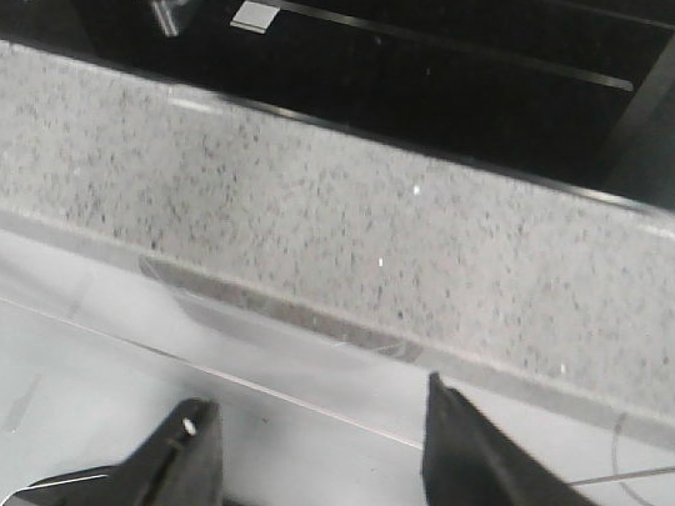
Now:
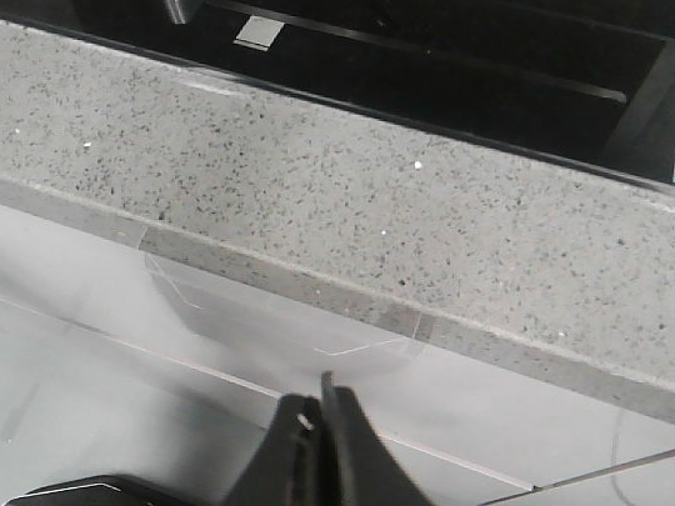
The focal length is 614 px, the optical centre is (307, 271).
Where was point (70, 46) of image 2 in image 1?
[58, 65]
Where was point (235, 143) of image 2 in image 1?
[229, 167]
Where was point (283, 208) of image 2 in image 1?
[278, 236]
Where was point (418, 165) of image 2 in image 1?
[416, 191]
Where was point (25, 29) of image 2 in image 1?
[11, 46]
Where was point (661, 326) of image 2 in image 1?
[666, 360]
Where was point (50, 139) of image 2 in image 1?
[39, 163]
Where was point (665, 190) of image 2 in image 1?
[671, 218]
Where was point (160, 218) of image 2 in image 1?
[153, 246]
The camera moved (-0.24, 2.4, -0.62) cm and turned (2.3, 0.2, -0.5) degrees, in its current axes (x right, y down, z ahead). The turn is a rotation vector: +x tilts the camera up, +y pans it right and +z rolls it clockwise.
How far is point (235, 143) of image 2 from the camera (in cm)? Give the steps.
Same point in image 1: (229, 167)
Lens distortion: small
Without the rotation = (229, 167) rotated by (-2.3, -0.2, 0.5) degrees = (228, 191)
Shift in y = 191 − 143 = 48 px
Pixels from centre = 191 − 271 = -80 px
Depth = (focal length × move down − pixels from centre × move ahead) ÷ shift = (614 × 2.4 − (-80) × (-0.62)) ÷ 48 = (1473.6 − 49.6) ÷ 48 = 1424 ÷ 48 = 29.7 cm
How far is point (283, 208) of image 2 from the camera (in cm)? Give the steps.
Same point in image 1: (278, 236)
Lens distortion: small
Without the rotation = (278, 236) rotated by (-2.3, -0.2, 0.5) degrees = (276, 260)
Shift in y = 260 − 208 = 52 px
Pixels from centre = 260 − 271 = -11 px
Depth = (focal length × move down − pixels from centre × move ahead) ÷ shift = (614 × 2.4 − (-11) × (-0.62)) ÷ 52 = (1473.6 − 6.82) ÷ 52 = 1466.78 ÷ 52 = 28.2 cm
